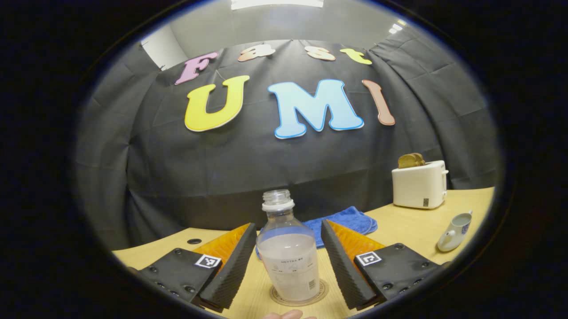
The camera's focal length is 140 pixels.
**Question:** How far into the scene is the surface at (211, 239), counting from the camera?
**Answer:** Roughly 0.409 m.

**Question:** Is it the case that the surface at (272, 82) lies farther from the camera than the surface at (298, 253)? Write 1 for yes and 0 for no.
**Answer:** 1

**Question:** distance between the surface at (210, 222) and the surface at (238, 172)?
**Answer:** Roughly 0.281 m.

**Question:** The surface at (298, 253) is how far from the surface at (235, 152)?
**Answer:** Roughly 0.478 m.

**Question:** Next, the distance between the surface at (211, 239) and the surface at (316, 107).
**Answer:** Roughly 0.744 m.

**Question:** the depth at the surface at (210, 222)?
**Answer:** Roughly 0.485 m.

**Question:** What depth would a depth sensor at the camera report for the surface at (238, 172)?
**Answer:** Roughly 0.512 m.

